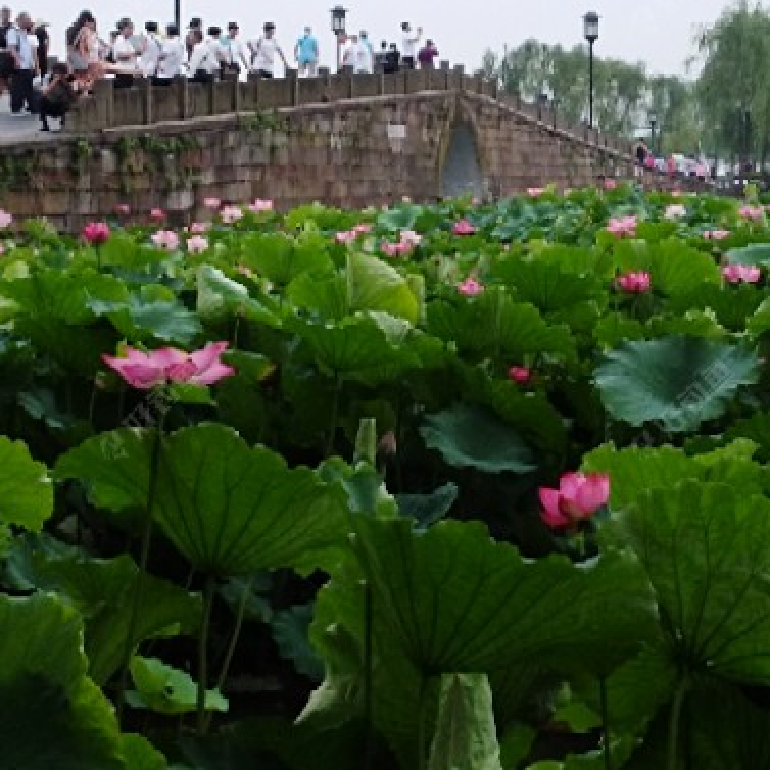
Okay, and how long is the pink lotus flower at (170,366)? About 0.22 m.
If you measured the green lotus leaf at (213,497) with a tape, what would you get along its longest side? About 0.51 m.
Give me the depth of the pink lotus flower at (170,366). About 4.45 m.
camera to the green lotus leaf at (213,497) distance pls About 4.42 m.
